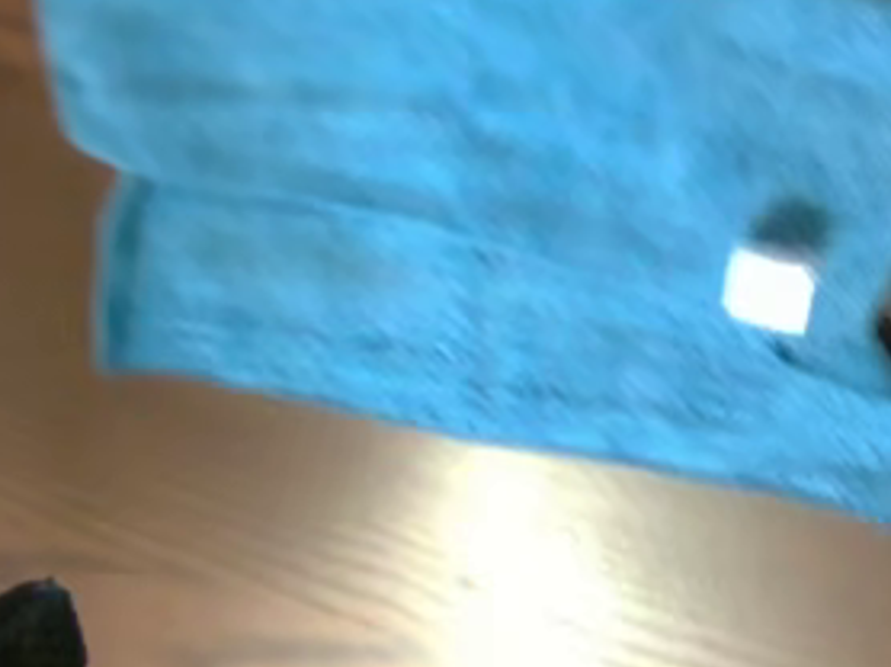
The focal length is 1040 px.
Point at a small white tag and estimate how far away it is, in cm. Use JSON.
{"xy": [767, 299], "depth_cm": 29.1}
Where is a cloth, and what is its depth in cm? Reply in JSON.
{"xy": [453, 88], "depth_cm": 32.3}
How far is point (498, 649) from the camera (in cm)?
36.1
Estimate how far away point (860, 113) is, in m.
0.28
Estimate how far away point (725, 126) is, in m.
0.30
